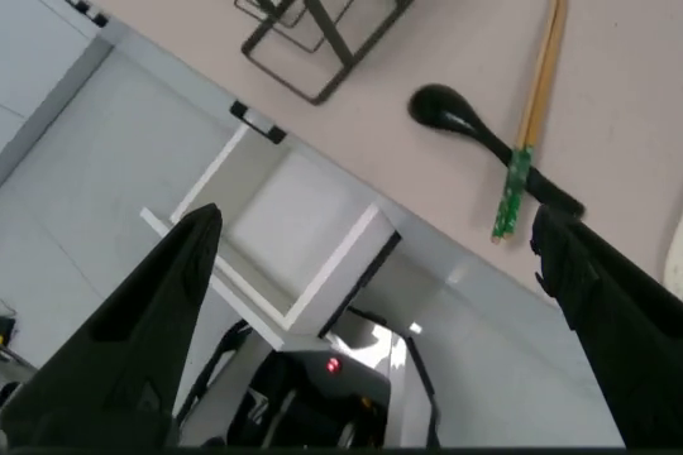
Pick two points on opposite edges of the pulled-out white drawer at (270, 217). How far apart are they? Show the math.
Actual size ≈ 31.9 cm
Edges: (214, 161), (347, 294)
Size in pixels = √((347 − 214)² + (294 − 161)²) = 188 px
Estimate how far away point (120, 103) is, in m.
1.490
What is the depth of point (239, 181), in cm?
75.9
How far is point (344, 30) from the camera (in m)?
0.386
